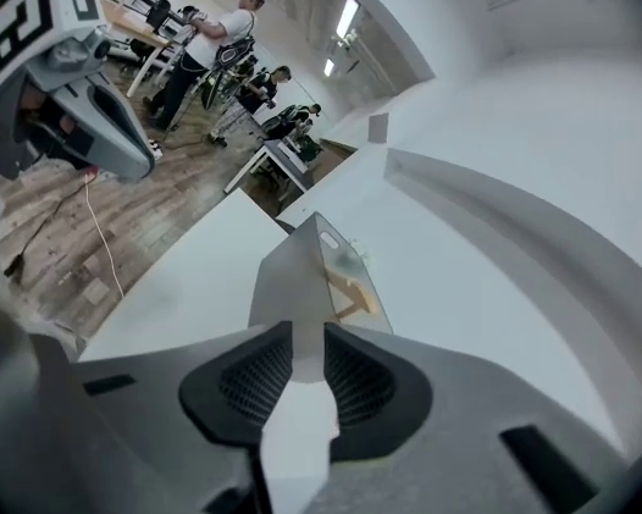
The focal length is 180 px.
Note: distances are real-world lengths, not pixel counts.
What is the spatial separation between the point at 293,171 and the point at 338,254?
1669mm

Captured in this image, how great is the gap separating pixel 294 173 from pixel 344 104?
4.957m

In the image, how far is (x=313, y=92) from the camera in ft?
14.441

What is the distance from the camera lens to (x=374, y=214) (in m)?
0.991

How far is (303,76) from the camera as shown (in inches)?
160.67

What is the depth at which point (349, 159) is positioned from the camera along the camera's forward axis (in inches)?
54.42

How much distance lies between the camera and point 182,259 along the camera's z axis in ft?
1.075

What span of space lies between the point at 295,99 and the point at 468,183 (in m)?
6.191

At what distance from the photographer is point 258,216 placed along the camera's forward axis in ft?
2.277

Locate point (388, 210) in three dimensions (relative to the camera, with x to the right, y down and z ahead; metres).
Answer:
(0.362, -0.239, 0.923)

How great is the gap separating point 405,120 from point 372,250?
918 millimetres

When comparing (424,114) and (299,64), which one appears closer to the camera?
(424,114)

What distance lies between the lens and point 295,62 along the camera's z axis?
12.513 ft

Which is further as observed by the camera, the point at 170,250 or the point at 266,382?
the point at 170,250

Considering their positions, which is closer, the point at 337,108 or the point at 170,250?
the point at 170,250

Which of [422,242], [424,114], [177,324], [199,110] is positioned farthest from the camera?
[199,110]

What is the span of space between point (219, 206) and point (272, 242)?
0.787ft

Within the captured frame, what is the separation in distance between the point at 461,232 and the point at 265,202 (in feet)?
8.428

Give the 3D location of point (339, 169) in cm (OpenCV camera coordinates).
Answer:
(16.1, -70.5, 136.5)

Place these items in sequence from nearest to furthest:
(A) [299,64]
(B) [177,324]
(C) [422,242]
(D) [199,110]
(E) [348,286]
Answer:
1. (E) [348,286]
2. (B) [177,324]
3. (C) [422,242]
4. (D) [199,110]
5. (A) [299,64]

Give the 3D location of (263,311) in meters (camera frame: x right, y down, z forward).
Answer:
(-0.122, 0.119, 0.376)

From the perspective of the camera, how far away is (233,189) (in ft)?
6.710

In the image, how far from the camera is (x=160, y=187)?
1108mm
